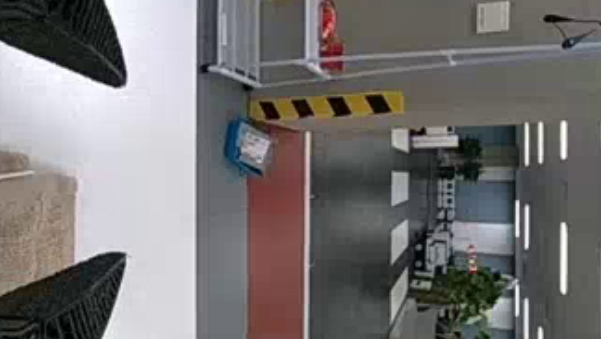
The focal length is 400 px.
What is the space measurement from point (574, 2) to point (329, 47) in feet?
3.119

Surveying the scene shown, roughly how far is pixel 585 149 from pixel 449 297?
3752 mm

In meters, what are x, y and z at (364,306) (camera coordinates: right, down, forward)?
(0.747, 1.621, 4.786)

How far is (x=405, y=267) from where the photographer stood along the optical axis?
7826 millimetres

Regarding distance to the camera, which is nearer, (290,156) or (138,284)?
(138,284)

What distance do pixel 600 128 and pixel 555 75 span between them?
16.255ft

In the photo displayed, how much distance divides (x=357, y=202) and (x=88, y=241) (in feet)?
13.821

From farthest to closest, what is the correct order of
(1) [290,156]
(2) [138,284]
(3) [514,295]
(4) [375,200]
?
(3) [514,295]
(4) [375,200]
(1) [290,156]
(2) [138,284]

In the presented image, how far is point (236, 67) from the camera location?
187.4cm

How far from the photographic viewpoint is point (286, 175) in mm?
2710

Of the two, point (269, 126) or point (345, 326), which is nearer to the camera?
point (269, 126)

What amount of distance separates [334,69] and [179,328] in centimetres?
157.8

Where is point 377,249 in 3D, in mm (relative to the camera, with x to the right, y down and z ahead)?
(1021, 1070, 5455)

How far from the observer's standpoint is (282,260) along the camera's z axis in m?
2.660

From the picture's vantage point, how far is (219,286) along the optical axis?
6.391 feet

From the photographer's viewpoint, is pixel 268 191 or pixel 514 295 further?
pixel 514 295

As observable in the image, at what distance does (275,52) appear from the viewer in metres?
2.081

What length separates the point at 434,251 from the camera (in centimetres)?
897.6

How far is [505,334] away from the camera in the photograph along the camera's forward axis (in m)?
12.822

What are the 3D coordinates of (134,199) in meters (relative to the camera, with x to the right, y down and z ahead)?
(-0.144, 0.026, 0.340)

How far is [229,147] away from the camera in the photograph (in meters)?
1.945

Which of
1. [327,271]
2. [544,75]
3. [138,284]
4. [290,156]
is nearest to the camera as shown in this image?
[138,284]

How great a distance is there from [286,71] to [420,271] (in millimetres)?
8017
